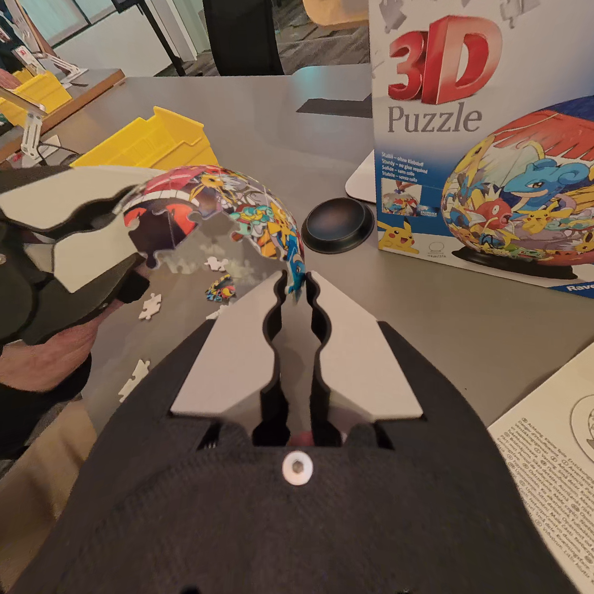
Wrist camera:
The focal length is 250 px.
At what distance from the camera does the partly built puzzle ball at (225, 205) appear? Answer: 114 mm.
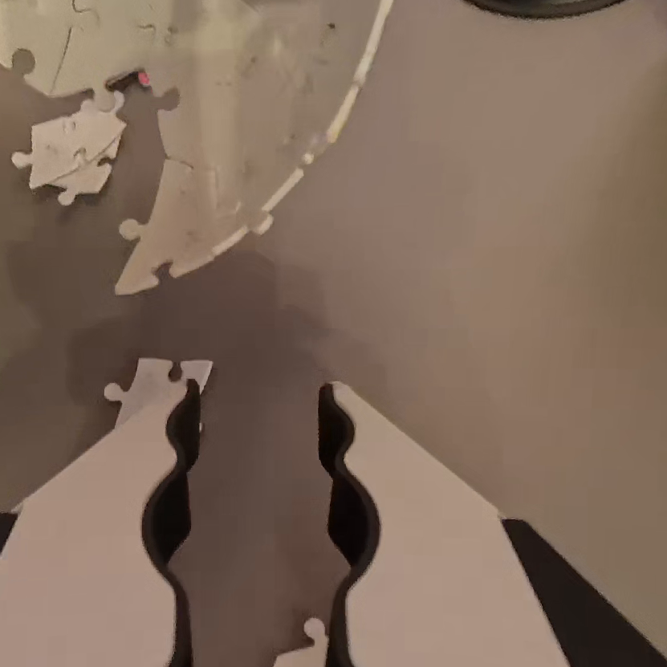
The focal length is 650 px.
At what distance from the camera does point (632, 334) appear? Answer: 194 mm.
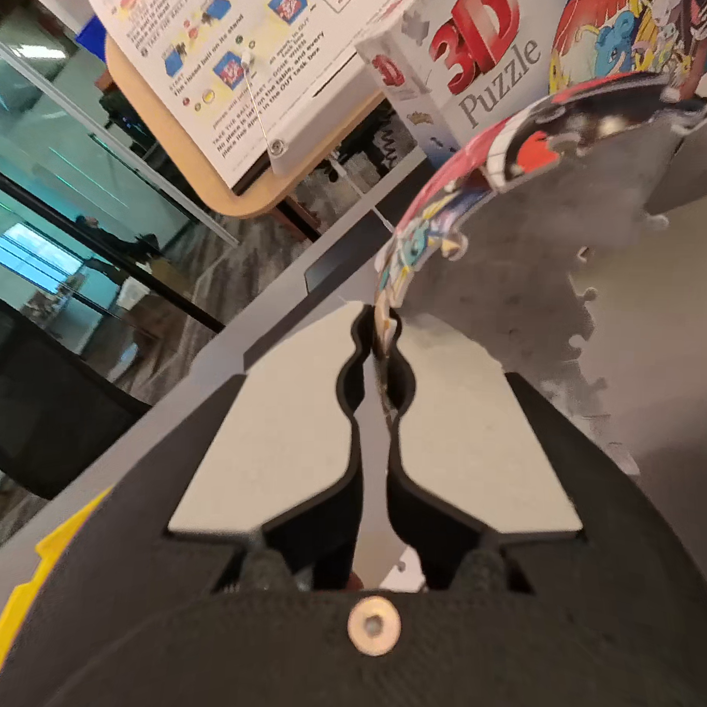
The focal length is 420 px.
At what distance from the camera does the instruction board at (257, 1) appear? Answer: 314 mm.
